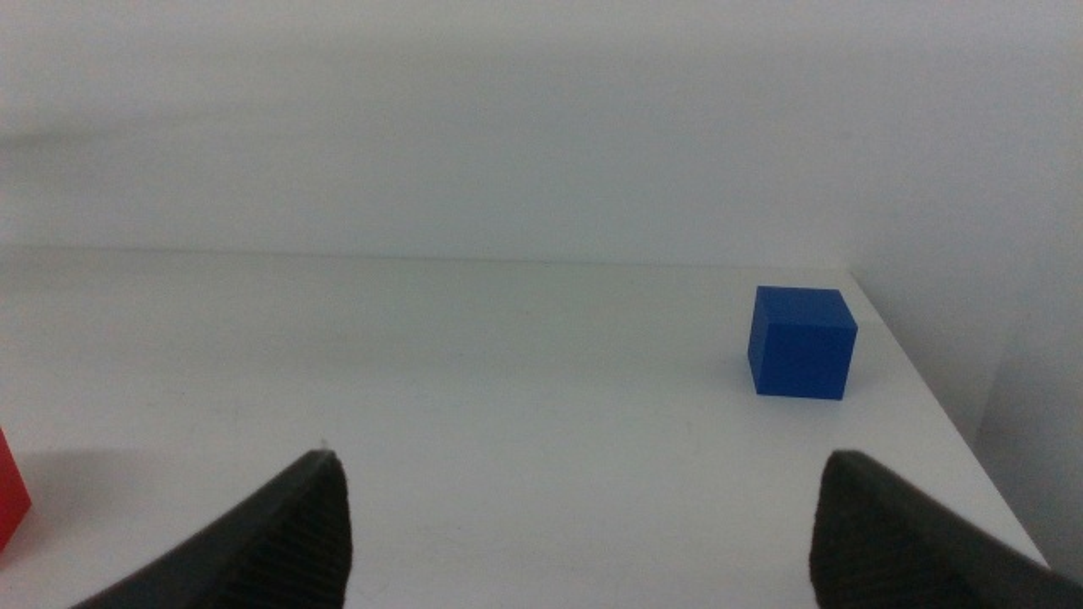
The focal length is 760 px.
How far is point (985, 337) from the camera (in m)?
0.664
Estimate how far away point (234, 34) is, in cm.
59.0
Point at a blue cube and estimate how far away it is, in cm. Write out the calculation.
Pixel: (802, 337)
Opposite edges: (798, 397), (806, 289)
Span in pixels = sqrt((806 - 798)**2 + (397 - 289)**2) = 108 px
True span ~ 6.8 cm
Distance from the camera = focal length * true span / span in pixels = 760 * 6.8 / 108 = 47.9 cm
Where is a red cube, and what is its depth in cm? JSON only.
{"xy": [12, 489], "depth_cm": 35.4}
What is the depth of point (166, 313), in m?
0.560
